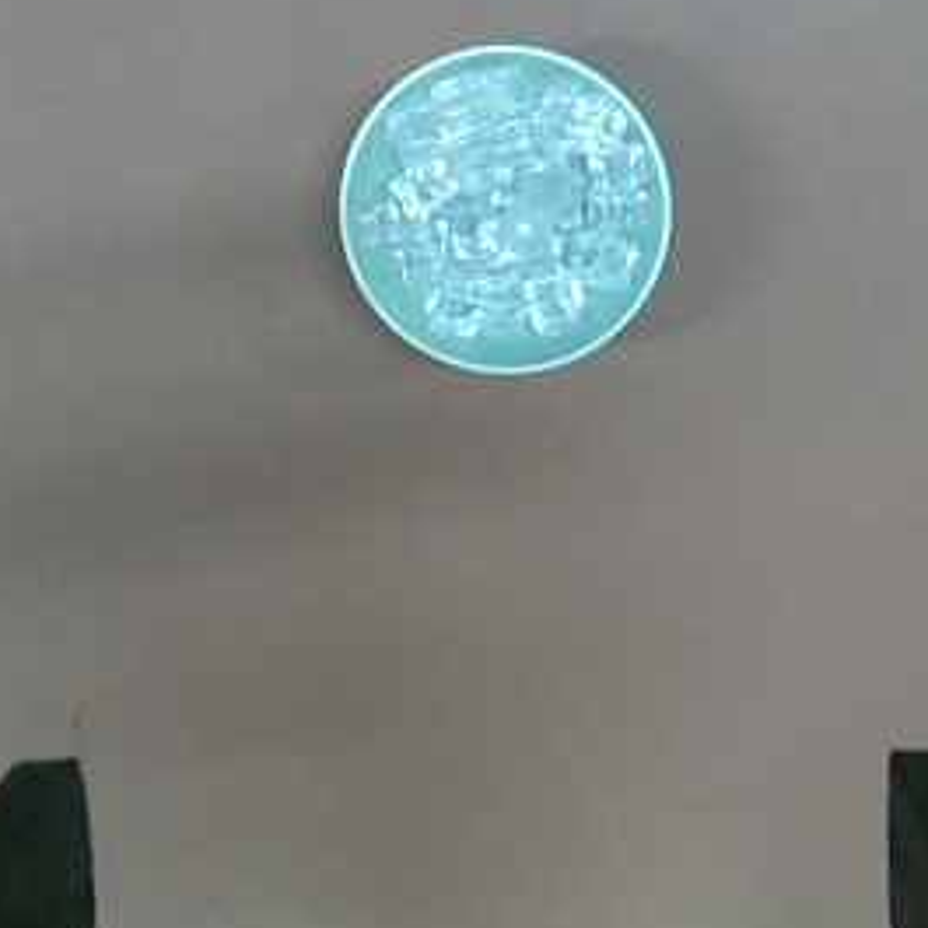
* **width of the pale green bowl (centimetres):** 13.5
